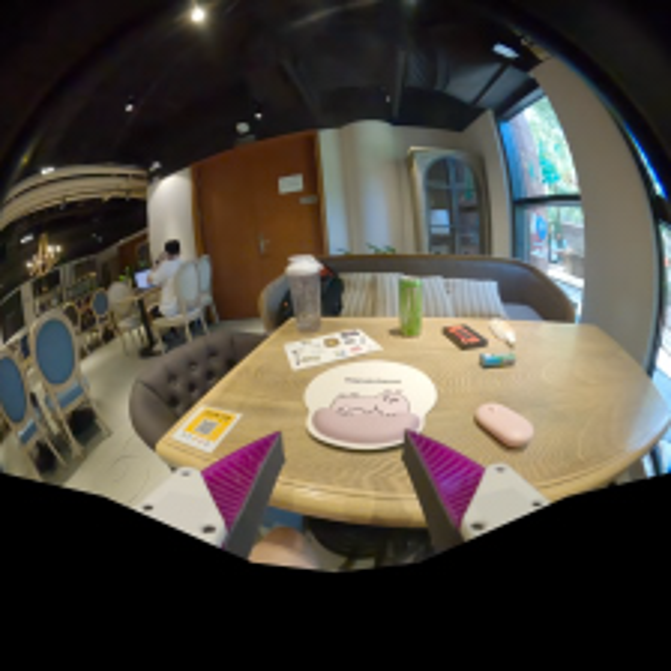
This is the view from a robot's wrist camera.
Quick one: depth of the green cup near (411, 304) (cm)? Format: JSON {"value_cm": 63.0}
From the camera, how far is the printed sheet near (331, 351) (cm)? Format: JSON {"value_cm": 62.3}
camera distance: the sofa near (450, 295) less than pixel (420, 130)? Format: JSON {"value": true}
Which is the more faraway one, the pink mouse near (504, 426) or pixel (310, 328)? Format: JSON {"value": "pixel (310, 328)"}
Guess how far the yellow booklet near (202, 429) is from the lens. I need it in cm. Format: JSON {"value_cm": 38.0}
how far is the sofa near (450, 295) from the printed sheet near (331, 351) in real life
I need it in cm. Format: JSON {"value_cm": 104.0}
